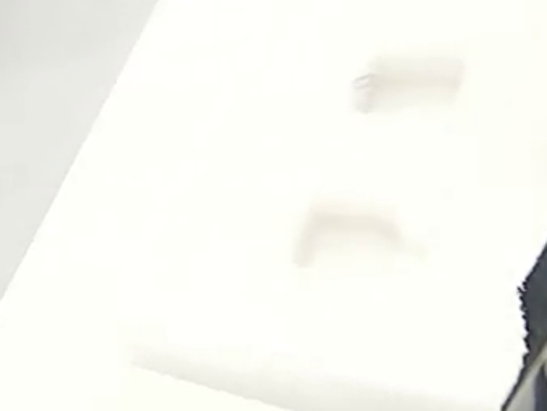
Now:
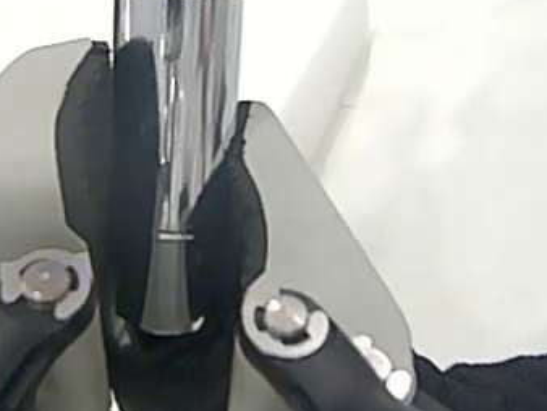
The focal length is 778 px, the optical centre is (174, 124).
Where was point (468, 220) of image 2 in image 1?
out of view
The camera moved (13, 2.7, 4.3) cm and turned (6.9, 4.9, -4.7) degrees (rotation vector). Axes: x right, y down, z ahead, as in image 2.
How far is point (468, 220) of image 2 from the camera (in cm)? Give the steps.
In image 1: out of view, so can't triangulate
Depth by eye: about 29.4 cm
